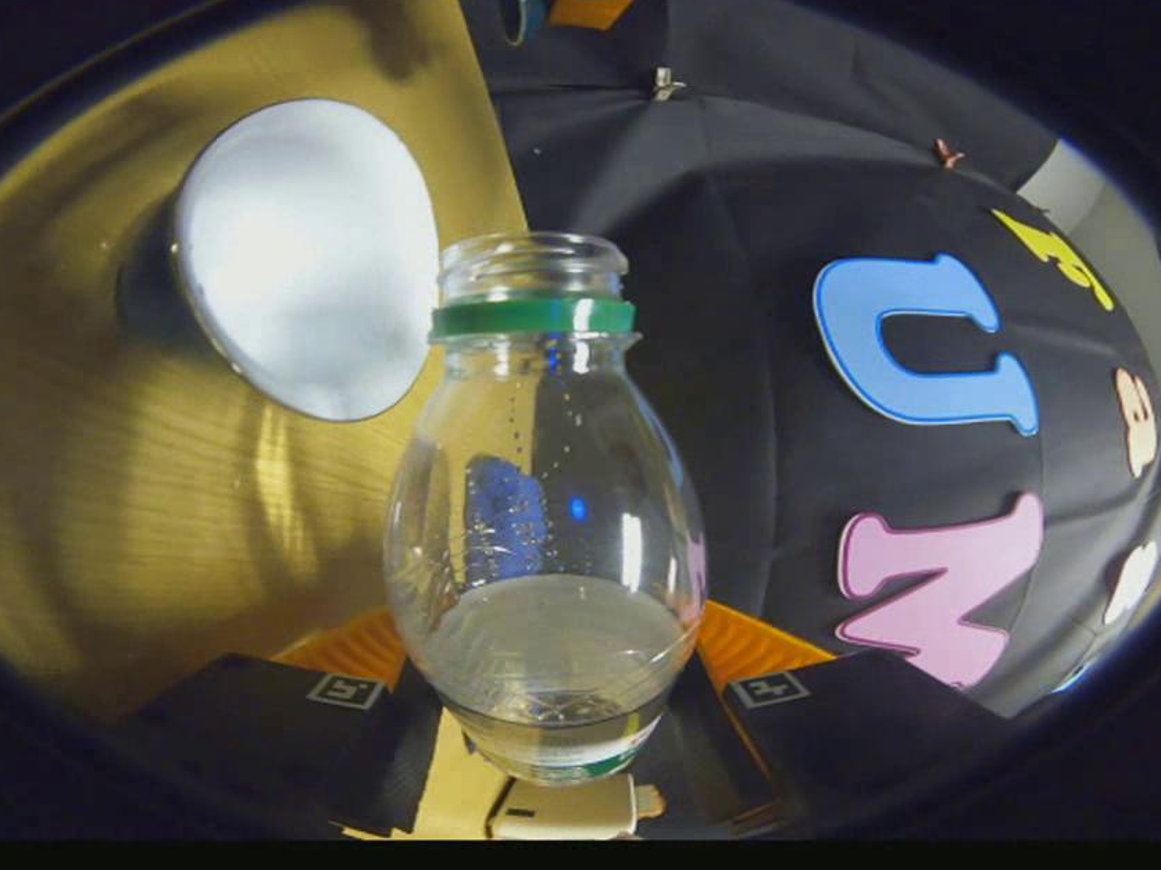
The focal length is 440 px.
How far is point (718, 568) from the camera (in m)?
0.405
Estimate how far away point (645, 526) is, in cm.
7.5
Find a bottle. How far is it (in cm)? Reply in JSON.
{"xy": [543, 515], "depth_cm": 7.2}
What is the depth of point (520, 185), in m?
0.458
